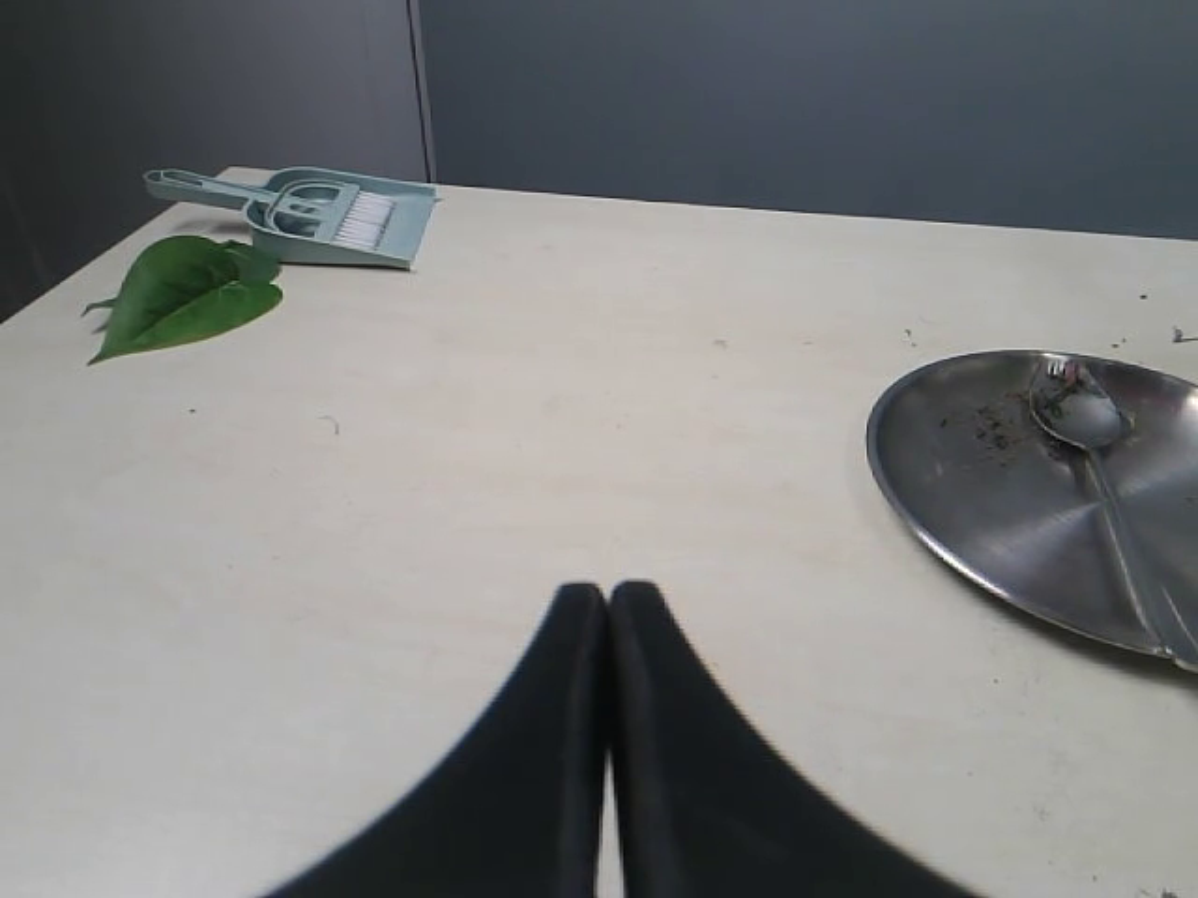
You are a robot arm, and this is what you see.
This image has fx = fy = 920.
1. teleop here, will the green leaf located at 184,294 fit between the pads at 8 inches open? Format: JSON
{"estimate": true}
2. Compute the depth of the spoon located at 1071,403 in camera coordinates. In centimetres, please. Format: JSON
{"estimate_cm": 44.9}
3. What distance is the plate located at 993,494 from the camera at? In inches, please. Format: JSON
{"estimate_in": 16.0}
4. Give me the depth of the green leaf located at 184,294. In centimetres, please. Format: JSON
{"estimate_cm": 54.5}
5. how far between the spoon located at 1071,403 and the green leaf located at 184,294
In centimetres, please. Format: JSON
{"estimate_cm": 48.5}
